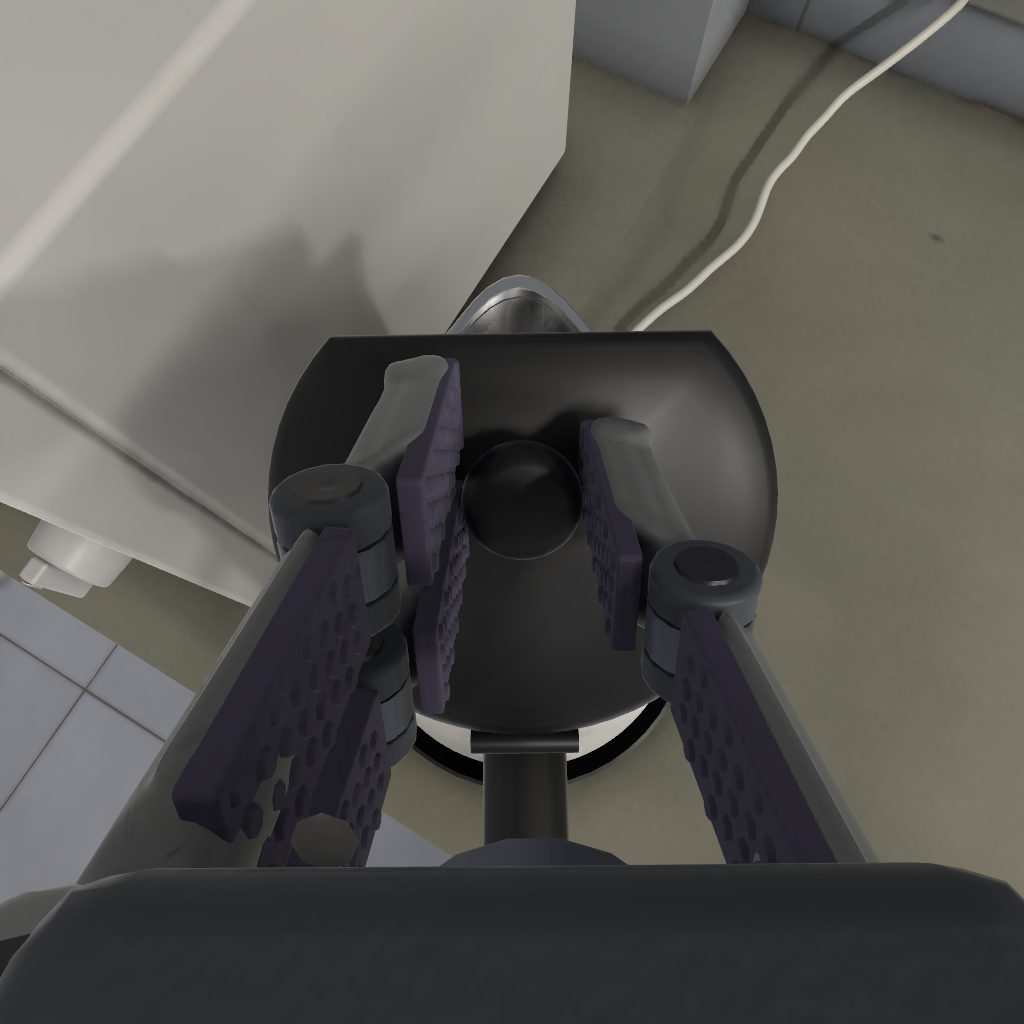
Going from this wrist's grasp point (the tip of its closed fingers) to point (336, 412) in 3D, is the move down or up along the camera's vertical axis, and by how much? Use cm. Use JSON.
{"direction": "up", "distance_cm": 2.0}

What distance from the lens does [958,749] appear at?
1.286ft

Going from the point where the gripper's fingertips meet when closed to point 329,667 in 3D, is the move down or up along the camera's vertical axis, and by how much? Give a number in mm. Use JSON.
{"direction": "down", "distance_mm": 18}

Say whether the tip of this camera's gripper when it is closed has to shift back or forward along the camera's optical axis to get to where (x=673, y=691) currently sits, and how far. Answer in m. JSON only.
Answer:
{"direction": "back", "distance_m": 0.034}

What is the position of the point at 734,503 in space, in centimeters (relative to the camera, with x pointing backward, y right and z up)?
(-16.2, 5.0, 0.2)

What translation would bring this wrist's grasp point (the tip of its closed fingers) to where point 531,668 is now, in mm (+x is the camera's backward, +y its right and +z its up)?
(-43, 3, -39)

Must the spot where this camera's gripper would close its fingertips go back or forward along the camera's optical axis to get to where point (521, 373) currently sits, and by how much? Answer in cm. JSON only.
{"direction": "forward", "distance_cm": 2.1}

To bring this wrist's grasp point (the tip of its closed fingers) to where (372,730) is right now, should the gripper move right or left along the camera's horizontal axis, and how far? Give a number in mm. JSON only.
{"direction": "left", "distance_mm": 20}

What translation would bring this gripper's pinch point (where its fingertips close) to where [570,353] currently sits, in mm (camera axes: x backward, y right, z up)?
(-20, 10, 32)

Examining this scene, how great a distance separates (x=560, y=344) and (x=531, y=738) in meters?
0.100

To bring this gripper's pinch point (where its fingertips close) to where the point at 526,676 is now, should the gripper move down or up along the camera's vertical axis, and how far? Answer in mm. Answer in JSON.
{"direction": "down", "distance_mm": 41}

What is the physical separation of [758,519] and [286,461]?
0.107 meters

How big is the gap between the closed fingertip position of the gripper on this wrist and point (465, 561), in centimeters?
2.8

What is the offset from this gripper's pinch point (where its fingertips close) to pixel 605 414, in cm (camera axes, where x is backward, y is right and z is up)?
(-2.2, 1.8, 1.9)

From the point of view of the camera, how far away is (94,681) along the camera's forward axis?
4.088 feet

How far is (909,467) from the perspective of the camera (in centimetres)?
43.7

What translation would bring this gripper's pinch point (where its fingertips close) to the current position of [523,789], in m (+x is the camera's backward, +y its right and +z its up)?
(-0.064, 0.001, -0.076)

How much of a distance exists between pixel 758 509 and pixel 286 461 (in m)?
0.106

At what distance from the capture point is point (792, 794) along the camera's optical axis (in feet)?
0.225

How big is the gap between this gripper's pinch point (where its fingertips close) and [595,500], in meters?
0.017
